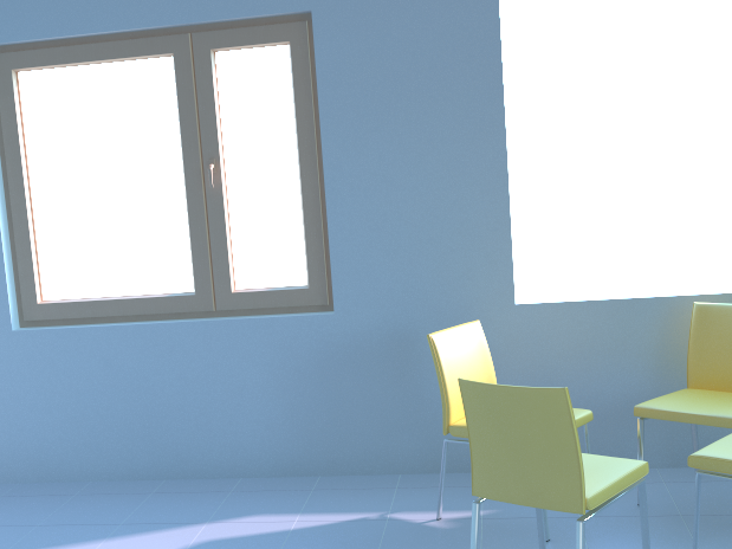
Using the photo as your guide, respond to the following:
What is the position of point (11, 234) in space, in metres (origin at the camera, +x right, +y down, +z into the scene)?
(-1.61, -0.18, 4.68)

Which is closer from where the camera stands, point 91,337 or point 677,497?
point 677,497

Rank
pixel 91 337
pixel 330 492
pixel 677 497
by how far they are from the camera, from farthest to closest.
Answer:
pixel 91 337
pixel 330 492
pixel 677 497

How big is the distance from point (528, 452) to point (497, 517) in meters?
1.01

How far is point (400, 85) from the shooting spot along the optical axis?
170 inches

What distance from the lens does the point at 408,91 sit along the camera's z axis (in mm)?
4328

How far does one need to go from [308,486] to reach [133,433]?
85 cm

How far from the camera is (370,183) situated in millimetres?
4386

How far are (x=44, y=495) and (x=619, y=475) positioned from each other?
262 centimetres

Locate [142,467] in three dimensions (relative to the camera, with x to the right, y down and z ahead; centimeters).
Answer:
(-101, 87, 465)

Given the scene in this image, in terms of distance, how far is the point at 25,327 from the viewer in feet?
15.5

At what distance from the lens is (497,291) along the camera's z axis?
4.38 meters

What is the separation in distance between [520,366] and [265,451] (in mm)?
1167

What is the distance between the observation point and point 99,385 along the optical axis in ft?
15.2

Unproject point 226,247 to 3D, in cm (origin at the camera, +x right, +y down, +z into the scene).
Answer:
(-61, -12, 455)

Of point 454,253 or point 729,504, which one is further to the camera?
point 454,253

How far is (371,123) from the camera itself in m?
4.36

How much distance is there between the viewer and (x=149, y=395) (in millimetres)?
4608

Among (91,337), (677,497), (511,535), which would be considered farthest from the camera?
(91,337)

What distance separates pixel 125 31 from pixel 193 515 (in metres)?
2.06

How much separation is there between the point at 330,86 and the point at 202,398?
1.46 m

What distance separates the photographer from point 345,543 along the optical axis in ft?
12.2
